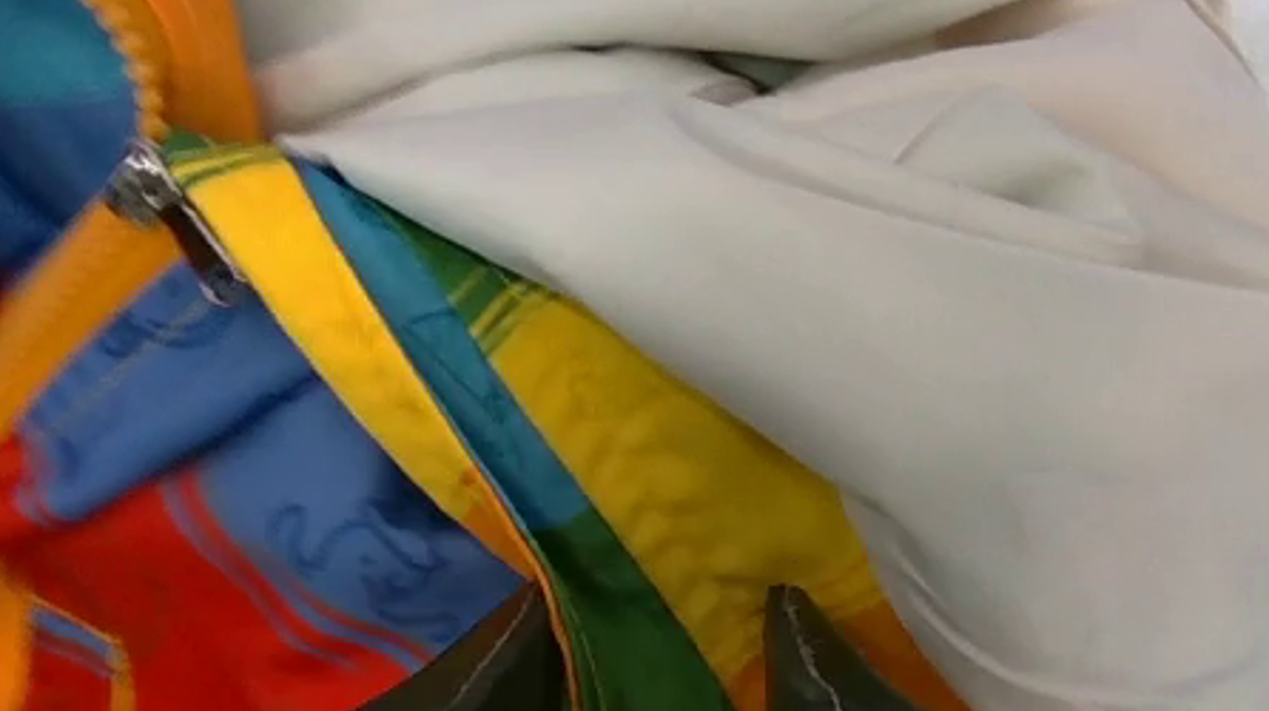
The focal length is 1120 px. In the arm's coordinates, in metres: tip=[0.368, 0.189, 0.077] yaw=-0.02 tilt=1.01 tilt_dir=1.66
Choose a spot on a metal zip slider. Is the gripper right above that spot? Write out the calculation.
Metal zip slider: pixel (163, 197)
Spot straight below the gripper: (662, 613)
Error right in the picture ≈ -0.059 m
Error up in the picture ≈ 0.052 m
Picture right, in the arm's axes = (cos(yaw), sin(yaw)) = (cos(-0.02), sin(-0.02)) = (1.000, -0.020)
Picture up, in the arm's axes = (-sin(yaw), cos(yaw)) = (0.020, 1.000)
Move = error right × picture right + error up × picture up = -0.059 × (1.000, -0.020) + 0.052 × (0.020, 1.000) = (-0.058, 0.053) m
Target = tip + move = (0.368, 0.189) + (-0.058, 0.053) = (0.310, 0.242) m
Distance to move = √((-0.058)² + 0.053²) = 0.079 m
Lined up (within 0.02 m)? 0.079 ≥ 0.02, so no
